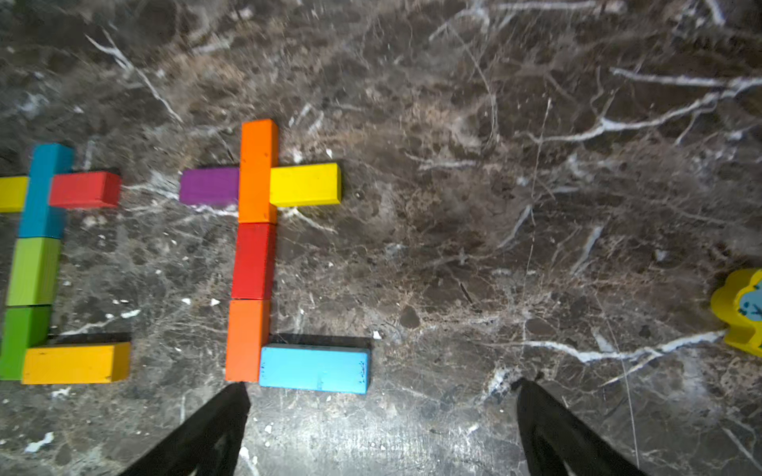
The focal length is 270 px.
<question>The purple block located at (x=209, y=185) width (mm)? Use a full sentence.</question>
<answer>To grasp the purple block located at (x=209, y=185), the gripper must open about 33 mm.</answer>
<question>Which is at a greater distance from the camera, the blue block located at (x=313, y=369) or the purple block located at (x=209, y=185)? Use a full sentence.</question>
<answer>Comparing the blue block located at (x=313, y=369) with the purple block located at (x=209, y=185), the object at greater depth is the purple block.</answer>
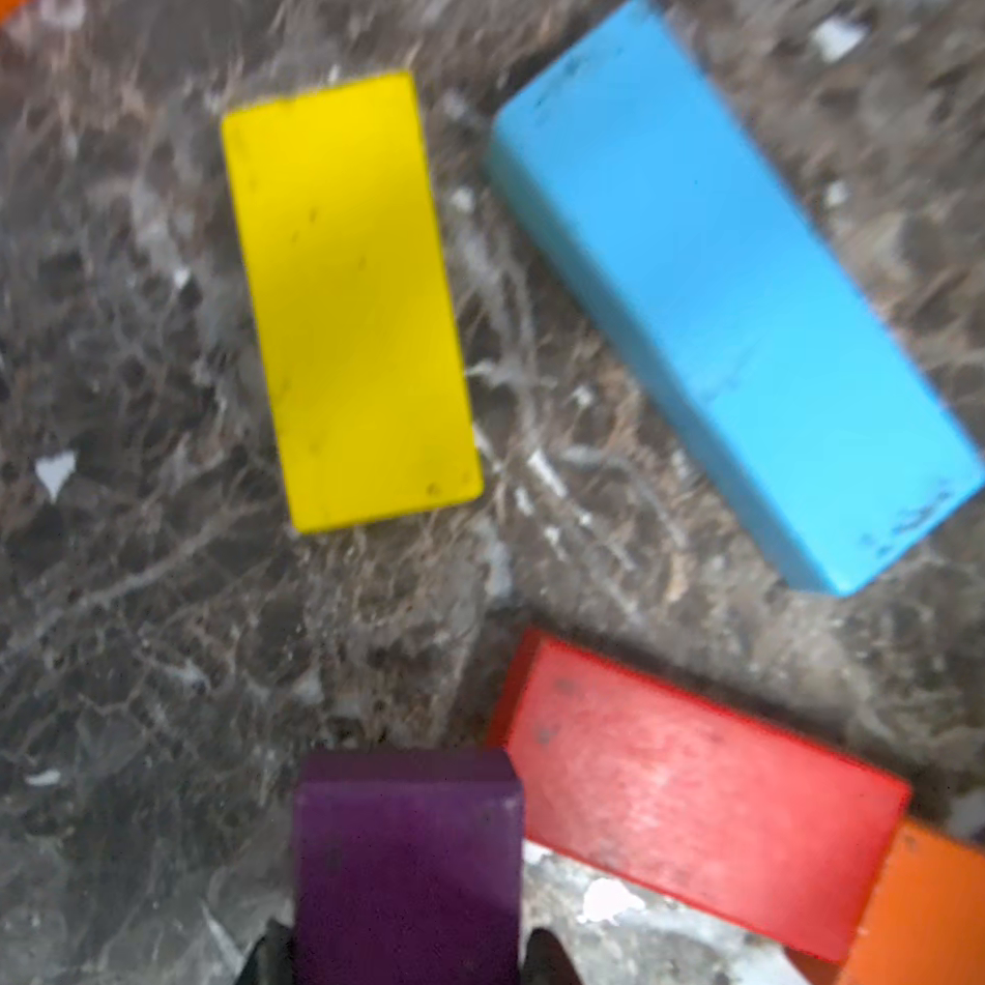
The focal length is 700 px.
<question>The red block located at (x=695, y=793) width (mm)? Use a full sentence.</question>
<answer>To grasp the red block located at (x=695, y=793), the gripper must open about 29 mm.</answer>
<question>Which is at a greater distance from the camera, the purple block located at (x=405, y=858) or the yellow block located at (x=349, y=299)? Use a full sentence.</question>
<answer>Comparing the purple block located at (x=405, y=858) with the yellow block located at (x=349, y=299), the object at greater depth is the yellow block.</answer>
